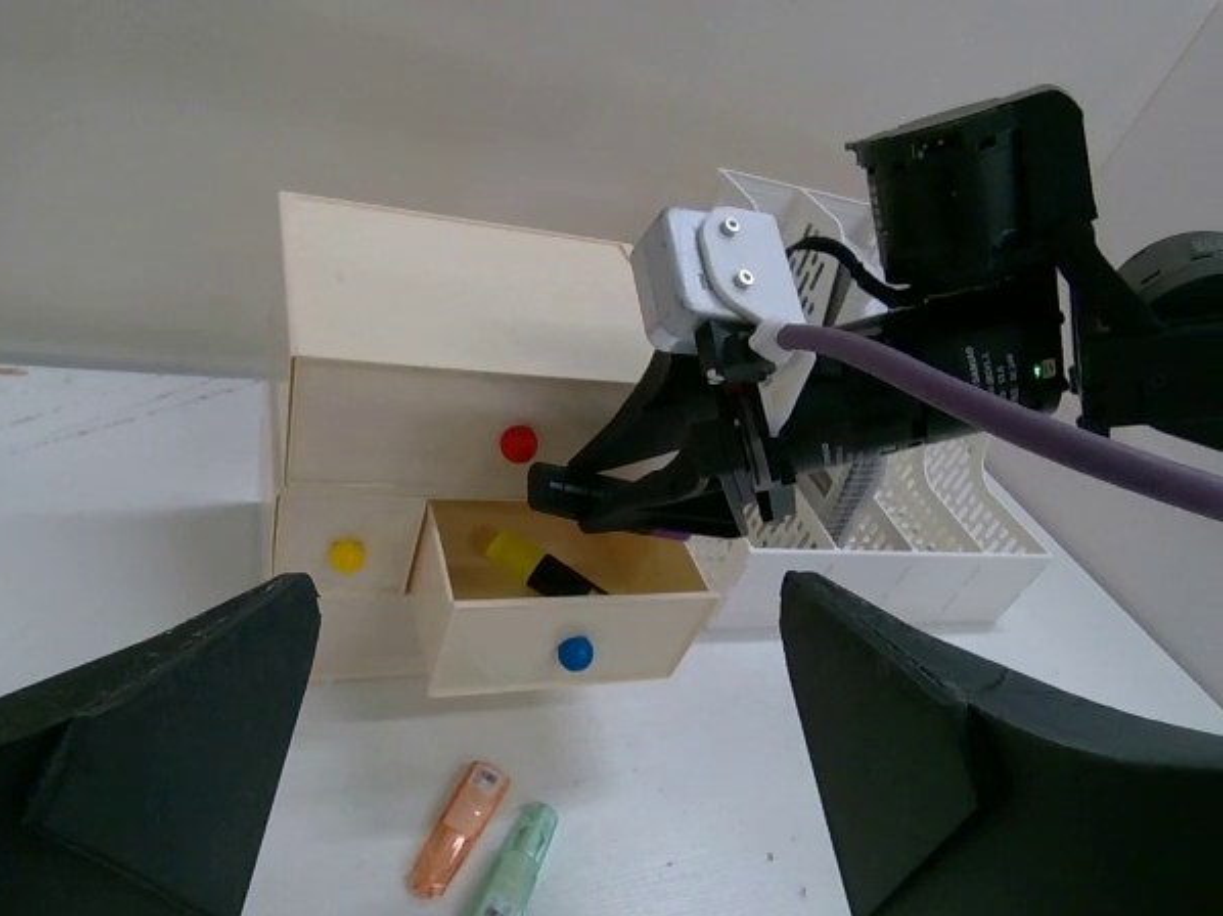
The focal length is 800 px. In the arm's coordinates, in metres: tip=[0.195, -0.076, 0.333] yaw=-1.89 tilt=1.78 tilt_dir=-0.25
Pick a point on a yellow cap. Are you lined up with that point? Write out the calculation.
Yellow cap: pixel (512, 553)
Spot straight below the gripper: below the picture
Error right in the picture ~ 0.031 m
Error up in the picture ~ 0.262 m
Picture right, in the arm's axes = (cos(yaw), sin(yaw)) = (cos(-1.89), sin(-1.89)) = (-0.314, -0.949)
Picture up, in the arm's axes = (-sin(yaw), cos(yaw)) = (0.949, -0.314)
Move = error right * picture right + error up * picture up = 0.031 * (-0.314, -0.949) + 0.262 * (0.949, -0.314) = (0.239, -0.112) m
Target = tip + move = (0.195, -0.076) + (0.239, -0.112) = (0.434, -0.188) m
Length of the move = sqrt(0.239**2 + (-0.112)**2) = 0.264 m
Lined up (within 0.02 m)? 0.264 >= 0.02, so no
